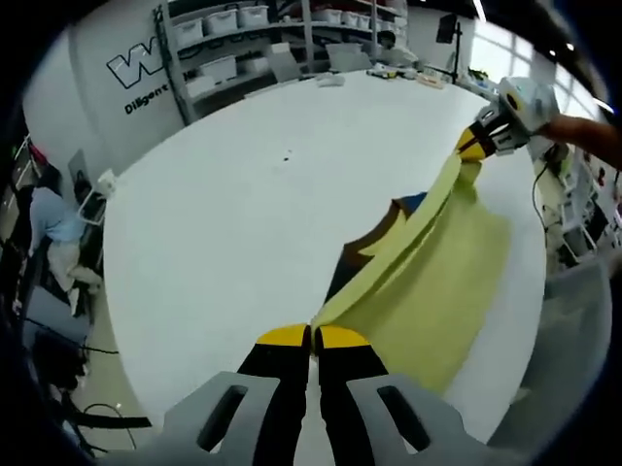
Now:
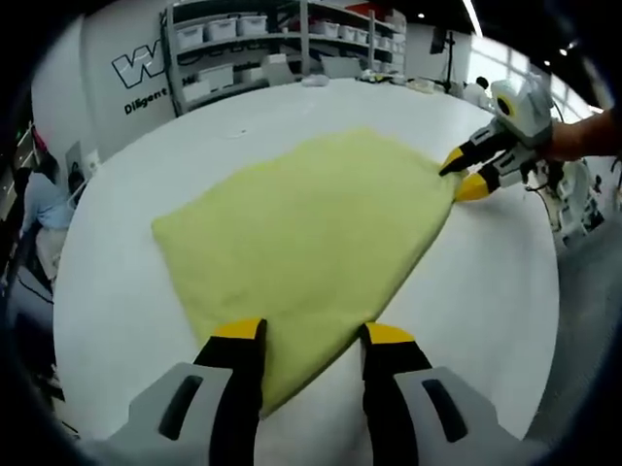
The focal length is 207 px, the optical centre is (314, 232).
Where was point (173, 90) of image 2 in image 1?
[175, 87]
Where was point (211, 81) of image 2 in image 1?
[214, 75]
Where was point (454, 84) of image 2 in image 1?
[460, 73]
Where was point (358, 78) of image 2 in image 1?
[369, 72]
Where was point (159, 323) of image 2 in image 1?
hidden
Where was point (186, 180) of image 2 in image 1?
[247, 222]
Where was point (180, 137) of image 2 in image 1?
[209, 156]
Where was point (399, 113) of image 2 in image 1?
[422, 129]
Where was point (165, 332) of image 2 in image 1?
hidden
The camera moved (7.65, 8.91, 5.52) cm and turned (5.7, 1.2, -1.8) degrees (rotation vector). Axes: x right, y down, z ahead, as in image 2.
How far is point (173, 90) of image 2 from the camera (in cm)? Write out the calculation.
Same point in image 1: (175, 87)
Lens distortion: too large to triangulate
Estimated depth ≈ 145.6 cm
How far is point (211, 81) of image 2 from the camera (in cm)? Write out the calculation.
Same point in image 1: (214, 75)
Lens distortion: too large to triangulate
Estimated depth ≈ 147.5 cm
